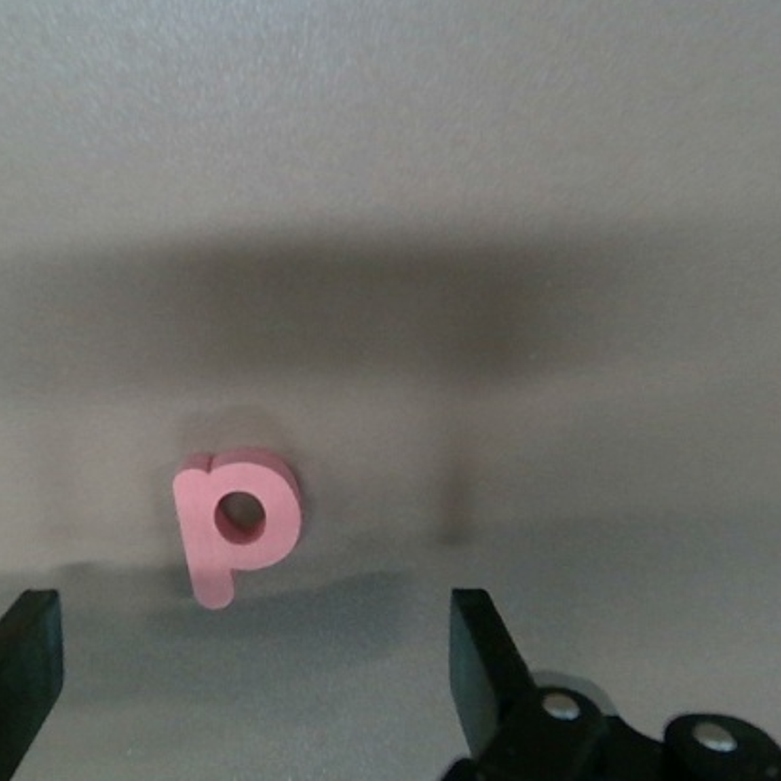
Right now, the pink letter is 2 centimeters from the gripper tips.
